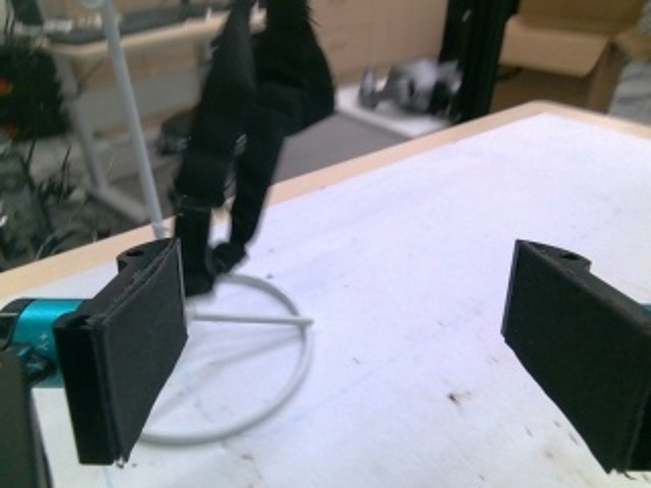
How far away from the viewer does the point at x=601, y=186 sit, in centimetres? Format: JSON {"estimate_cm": 45.6}
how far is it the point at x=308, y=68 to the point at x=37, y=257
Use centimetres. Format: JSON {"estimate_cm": 155.4}
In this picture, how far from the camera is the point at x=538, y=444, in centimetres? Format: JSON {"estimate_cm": 22.5}
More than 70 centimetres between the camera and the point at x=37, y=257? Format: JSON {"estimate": true}
